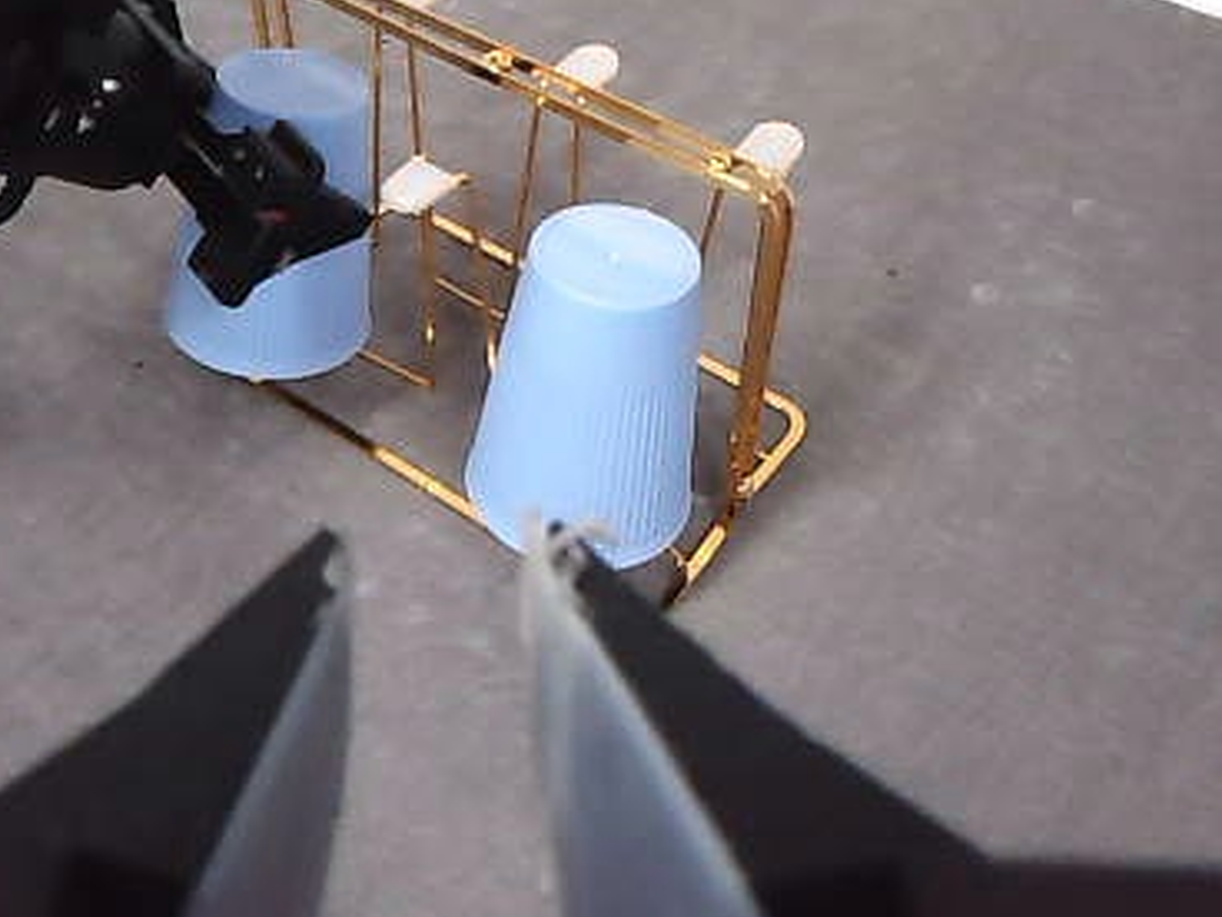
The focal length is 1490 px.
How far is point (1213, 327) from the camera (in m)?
0.65
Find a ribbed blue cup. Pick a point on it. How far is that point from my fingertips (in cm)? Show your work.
Where the fingertips would meet: at (473, 633), depth: about 12.3 cm
Ribbed blue cup: at (586, 420), depth: about 47.6 cm
Forward = object depth - fingertip depth = 47.6 - 12.3 = 35.3 cm
Right of the fingertips: about 3.9 cm
Down from the fingertips: about 1.7 cm
Total distance = sqrt(forward^2 + right^2 + down^2) = sqrt(35.3^2 + 3.9^2 + 1.7^2) = 35.6 cm
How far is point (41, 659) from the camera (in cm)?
53.9
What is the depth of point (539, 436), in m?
0.49
